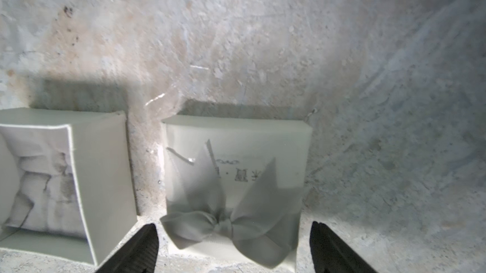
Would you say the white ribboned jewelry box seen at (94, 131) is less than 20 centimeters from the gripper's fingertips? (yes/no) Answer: Yes.
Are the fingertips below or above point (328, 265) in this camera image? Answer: Above.
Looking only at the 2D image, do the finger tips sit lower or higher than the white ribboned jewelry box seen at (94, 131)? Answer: Lower.
